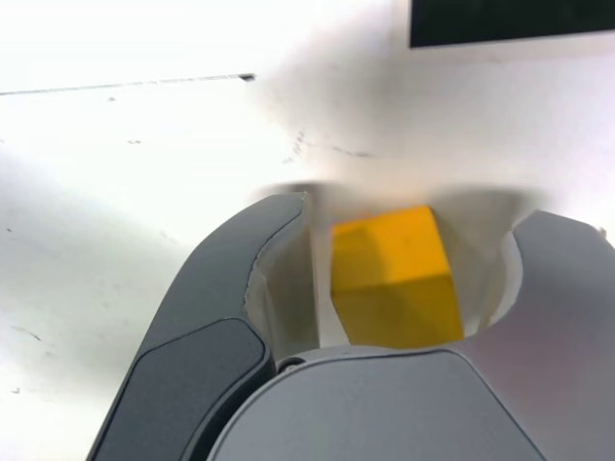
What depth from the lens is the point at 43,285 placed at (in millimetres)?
196

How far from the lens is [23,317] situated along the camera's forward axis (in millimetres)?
214

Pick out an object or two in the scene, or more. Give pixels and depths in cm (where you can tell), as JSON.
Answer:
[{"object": "yellow cube", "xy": [393, 280], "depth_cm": 12.2}, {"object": "black band", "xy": [514, 19]}]

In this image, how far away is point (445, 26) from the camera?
0.113 m

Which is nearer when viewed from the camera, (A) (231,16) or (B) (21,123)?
(A) (231,16)

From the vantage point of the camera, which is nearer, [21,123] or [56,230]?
[21,123]

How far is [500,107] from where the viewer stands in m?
0.125

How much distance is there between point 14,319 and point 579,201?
11.31 inches

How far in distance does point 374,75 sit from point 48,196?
14.4 cm

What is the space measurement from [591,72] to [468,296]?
0.323 ft

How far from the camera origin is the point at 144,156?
0.483ft

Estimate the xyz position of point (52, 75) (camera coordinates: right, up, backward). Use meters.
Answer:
(-0.090, 0.054, -0.132)

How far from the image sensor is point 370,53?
119 millimetres

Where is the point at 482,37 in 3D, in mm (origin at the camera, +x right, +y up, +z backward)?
(53, 58, -114)

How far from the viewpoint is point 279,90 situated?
0.128 m

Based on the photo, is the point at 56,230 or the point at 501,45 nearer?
the point at 501,45

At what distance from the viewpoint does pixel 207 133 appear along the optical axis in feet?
0.457
